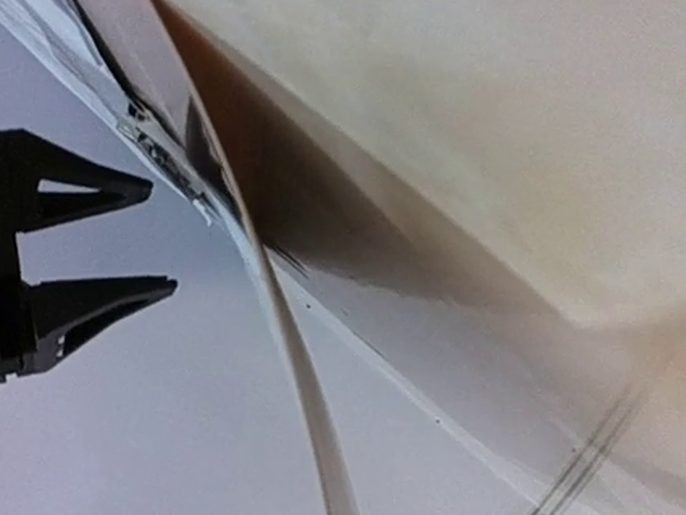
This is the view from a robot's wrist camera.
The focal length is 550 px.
In camera coordinates, the spot at pixel 139,251 has a depth of 61.6 cm.
From the lens, the spot at pixel 296,436 is about 64.0 cm away.
The range from the camera to the spot at pixel 46,376 is 59.3 cm.
Relative to the camera, the spot at pixel 162,186 sits at a depth of 62.3 cm.
The camera sees the spot at pixel 184,294 at a depth of 62.3 cm.
The photo places the spot at pixel 271,376 at a depth of 63.6 cm.
Along the camera's viewing axis, the spot at pixel 209,509 is 62.0 cm out.
